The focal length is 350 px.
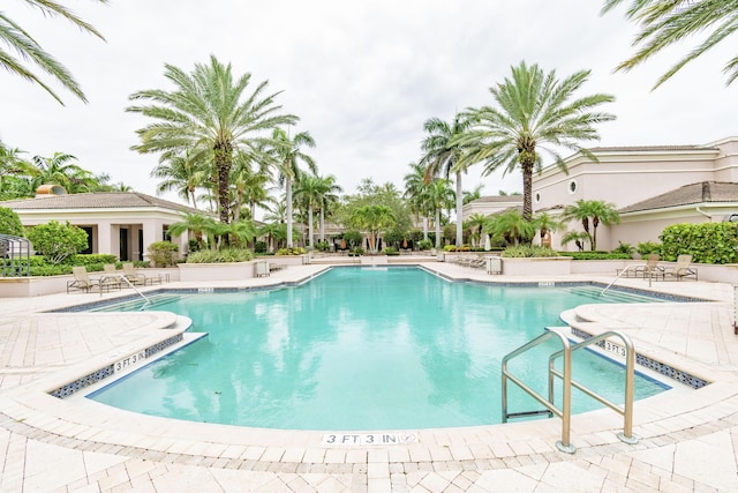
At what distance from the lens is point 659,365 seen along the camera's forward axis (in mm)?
5145

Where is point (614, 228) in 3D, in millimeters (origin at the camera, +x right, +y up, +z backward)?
(16638, 1253, -23875)

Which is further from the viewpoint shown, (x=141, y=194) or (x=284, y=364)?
(x=141, y=194)

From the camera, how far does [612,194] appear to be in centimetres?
2450

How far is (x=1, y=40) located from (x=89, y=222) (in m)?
20.1

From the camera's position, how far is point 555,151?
65.9 feet

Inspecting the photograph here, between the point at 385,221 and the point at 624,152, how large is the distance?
19699mm

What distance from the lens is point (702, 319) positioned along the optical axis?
7691 millimetres

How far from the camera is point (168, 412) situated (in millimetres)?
4703

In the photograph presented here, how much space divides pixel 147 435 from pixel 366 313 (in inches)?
319

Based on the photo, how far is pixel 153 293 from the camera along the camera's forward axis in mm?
14656

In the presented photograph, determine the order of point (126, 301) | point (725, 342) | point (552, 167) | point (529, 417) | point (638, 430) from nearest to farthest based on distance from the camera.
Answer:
point (638, 430) < point (529, 417) < point (725, 342) < point (126, 301) < point (552, 167)

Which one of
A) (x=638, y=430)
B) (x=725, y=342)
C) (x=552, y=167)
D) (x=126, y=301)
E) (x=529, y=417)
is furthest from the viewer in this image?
(x=552, y=167)

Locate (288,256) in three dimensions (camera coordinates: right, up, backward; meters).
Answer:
(-6.45, -0.83, -28.28)

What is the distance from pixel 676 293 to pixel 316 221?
4239 cm

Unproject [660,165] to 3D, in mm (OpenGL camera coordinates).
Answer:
(20495, 5682, -24750)

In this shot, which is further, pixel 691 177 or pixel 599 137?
pixel 691 177

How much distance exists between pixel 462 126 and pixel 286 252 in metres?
17.4

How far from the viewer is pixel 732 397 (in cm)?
388

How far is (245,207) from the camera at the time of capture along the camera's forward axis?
41.3 m

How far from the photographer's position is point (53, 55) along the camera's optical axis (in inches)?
287

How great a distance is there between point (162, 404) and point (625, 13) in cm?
1065

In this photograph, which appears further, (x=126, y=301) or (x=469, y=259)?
(x=469, y=259)
